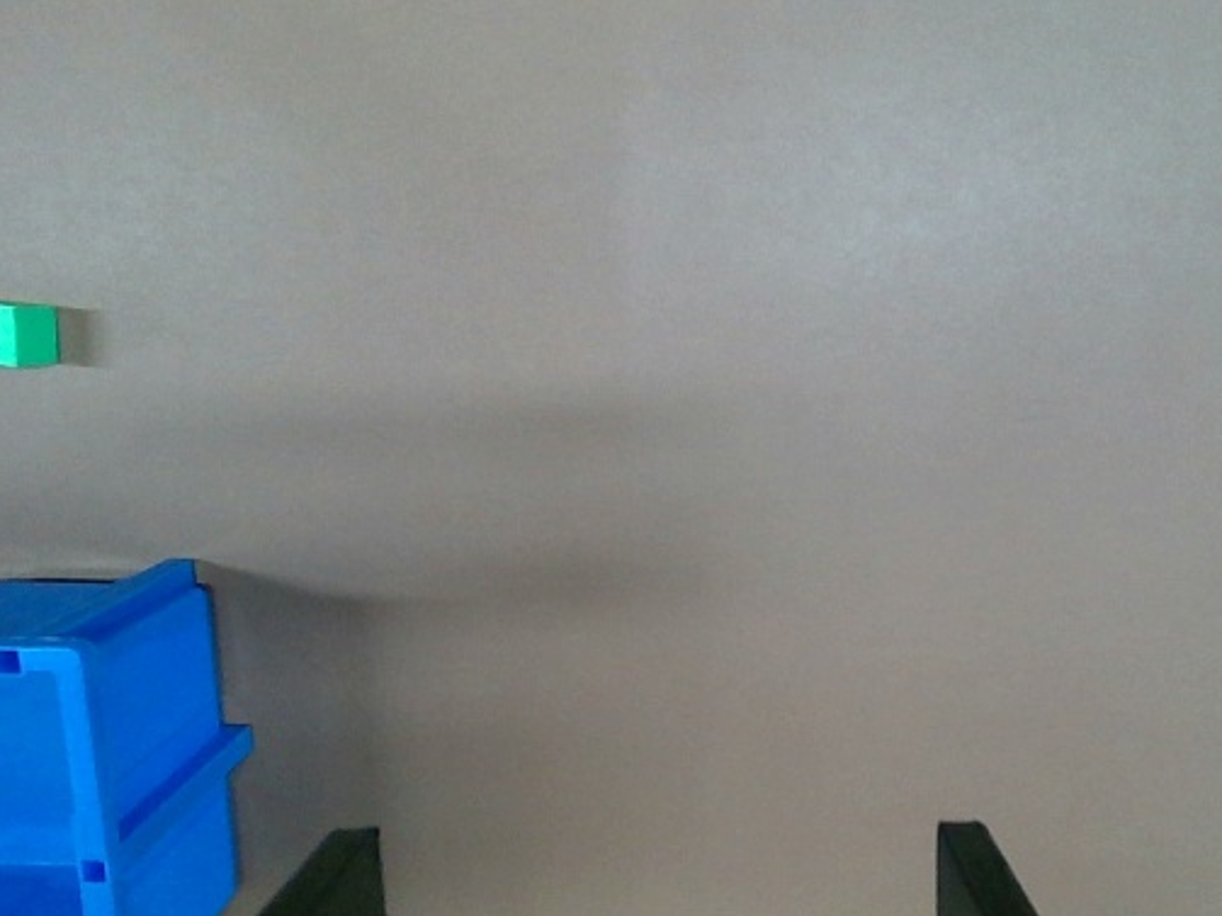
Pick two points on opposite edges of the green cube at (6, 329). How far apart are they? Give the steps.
Actual size ≈ 3.4 cm
Edges: (6, 304), (6, 365)
Apparent size = 365 - 304 = 61 px
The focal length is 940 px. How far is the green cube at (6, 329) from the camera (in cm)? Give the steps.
Depth = focal length * actual size / apparent size = 940 * 3.4 / 61 = 52.4 cm
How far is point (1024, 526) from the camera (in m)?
0.582
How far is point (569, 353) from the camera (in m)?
0.565
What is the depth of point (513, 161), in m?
0.541
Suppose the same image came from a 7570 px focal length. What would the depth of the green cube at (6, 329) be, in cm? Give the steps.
Depth = focal length * actual size / apparent size = 7570 * 3.4 / 61 = 421.9 cm
